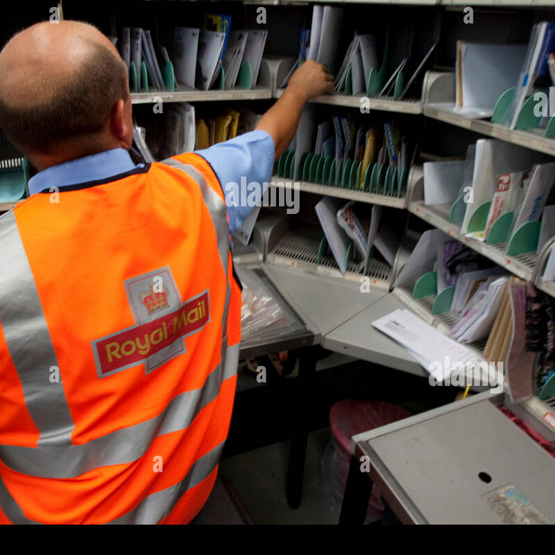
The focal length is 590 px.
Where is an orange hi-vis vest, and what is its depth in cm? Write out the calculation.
Location: (104, 344)
Endpoints: (88, 522), (123, 174)
Span in pixels = √((123 − 88)² + (522 − 174)²) = 350 px
True span ≈ 54.2 cm
Distance = focal length × true span / span in pixels = 590 × 54.2 / 350 = 91.4 cm
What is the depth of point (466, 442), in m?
1.260
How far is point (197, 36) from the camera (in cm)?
167.3
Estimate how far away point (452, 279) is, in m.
1.663
